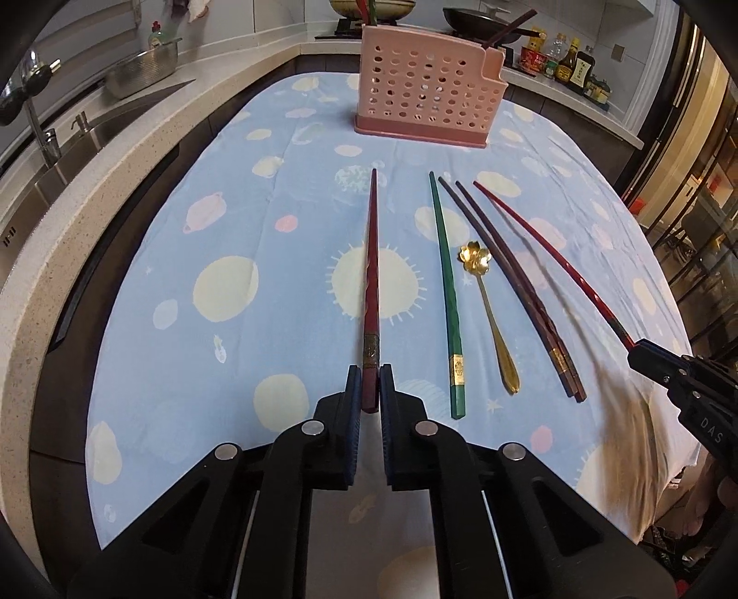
The real-world distance between the spot at (206, 189) and the spot at (445, 420) is approximately 29.1 cm.
The real-world distance between the spot at (266, 362) and the spot at (335, 248) is approximately 9.7 cm.
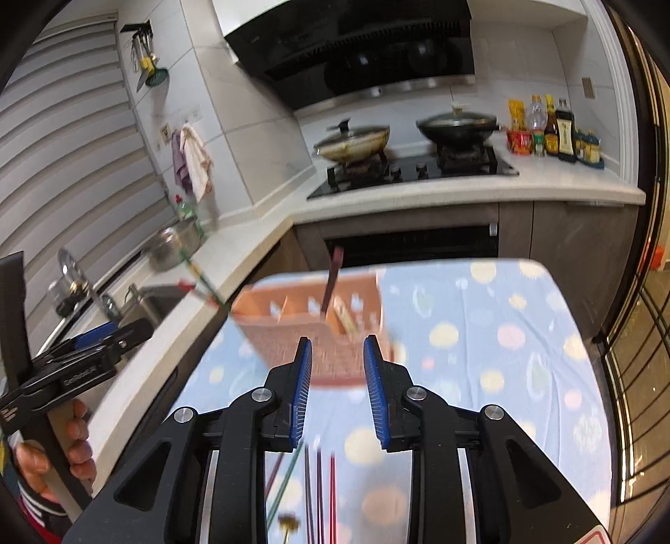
The real-world distance between the spot at (440, 483) and the spot at (332, 124) is approximately 138.7 cm.
The real-world distance between the spot at (532, 160) and the spot at (300, 294) is approximately 101.1 cm.
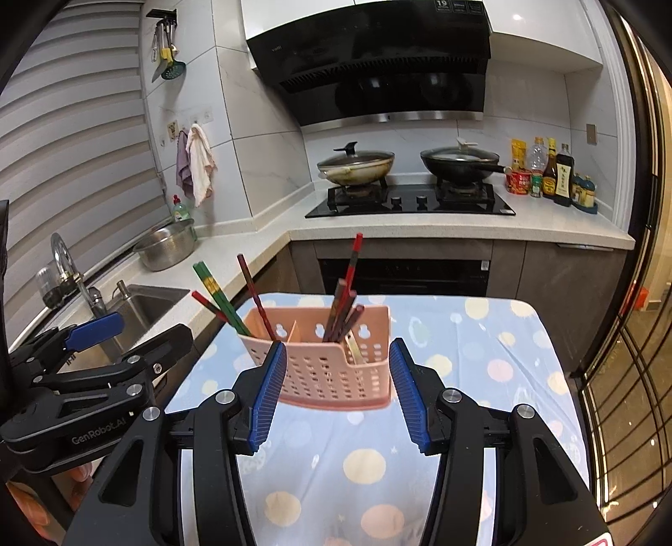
The real-world distance between the spot at (486, 472) and the spot at (177, 266) is approximately 98.0 cm.
The real-world distance between the spot at (166, 185) and the spot at (132, 336) is approximately 67.2 cm.
